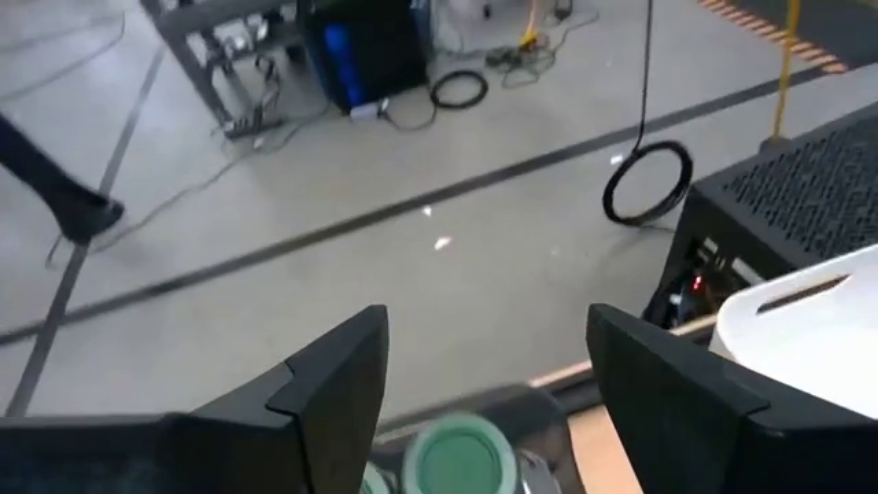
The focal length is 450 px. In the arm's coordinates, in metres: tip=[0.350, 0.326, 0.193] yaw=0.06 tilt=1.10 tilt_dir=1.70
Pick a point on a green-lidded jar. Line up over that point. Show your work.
Green-lidded jar: pixel (460, 460)
Spot straight below the gripper: (499, 450)
Offset right in the image ≈ -0.016 m
Offset up in the image ≈ -0.003 m
Image right, in the arm's axes = (cos(yaw), sin(yaw)) = (cos(0.06), sin(0.06)) = (0.998, 0.060)
Image up, in the arm's axes = (-sin(yaw), cos(yaw)) = (-0.060, 0.998)
Move = offset right × image right + offset up × image up = -0.016 × (0.998, 0.060) + (-0.003) × (-0.060, 0.998) = (-0.016, -0.004) m
Goal = tip + move = (0.350, 0.326) + (-0.016, -0.004) = (0.334, 0.322) m
Distance to move = √((-0.016)² + (-0.004)²) = 0.016 m
Lined up before moving (within 0.02 m)? 0.016 < 0.02, so yes
